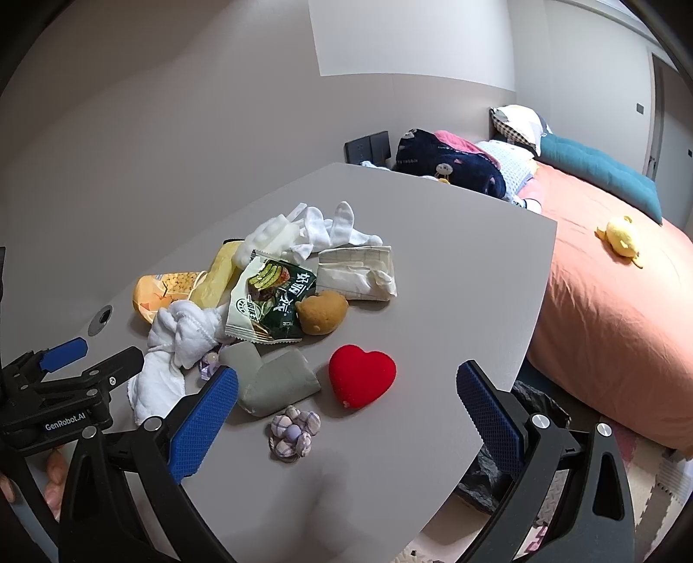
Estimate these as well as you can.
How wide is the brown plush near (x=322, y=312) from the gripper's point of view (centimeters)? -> 4.4 cm
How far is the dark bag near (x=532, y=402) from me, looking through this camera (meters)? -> 0.593 m
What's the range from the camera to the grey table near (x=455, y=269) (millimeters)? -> 270 mm
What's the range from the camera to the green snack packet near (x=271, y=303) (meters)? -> 0.228 m
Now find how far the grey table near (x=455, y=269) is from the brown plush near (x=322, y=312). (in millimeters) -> 153 mm
